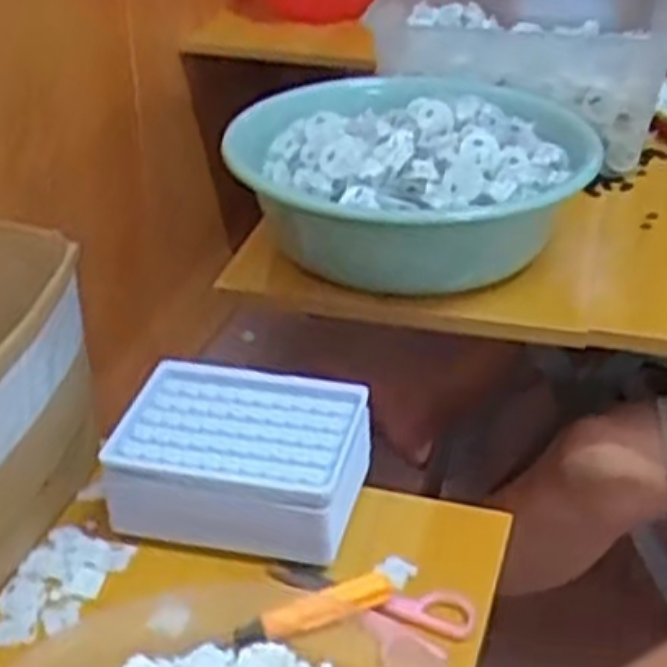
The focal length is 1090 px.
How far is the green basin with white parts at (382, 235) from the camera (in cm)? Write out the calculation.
Opposite edges: (222, 159), (601, 159)
Actual size ≈ 32.1 cm
Size in the image = 601 - 222 = 379 px
Depth = focal length × actual size / size in the image = 1090 × 32.1 / 379 = 92.3 cm
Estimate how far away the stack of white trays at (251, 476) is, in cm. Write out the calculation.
Opposite edges: (105, 440), (365, 481)
Actual size ≈ 15.3 cm
Size in the image = √((365 - 105)² + (481 - 440)²) = 263 px
Depth = focal length × actual size / size in the image = 1090 × 15.3 / 263 = 63.4 cm
